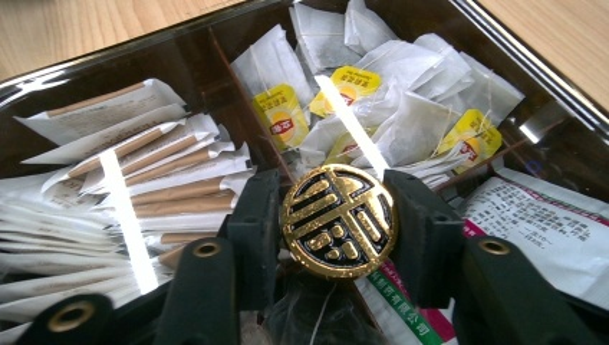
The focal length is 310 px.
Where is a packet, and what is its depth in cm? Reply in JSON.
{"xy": [63, 125], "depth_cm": 14.4}
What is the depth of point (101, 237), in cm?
11.6
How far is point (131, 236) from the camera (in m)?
0.116
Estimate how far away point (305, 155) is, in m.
0.139
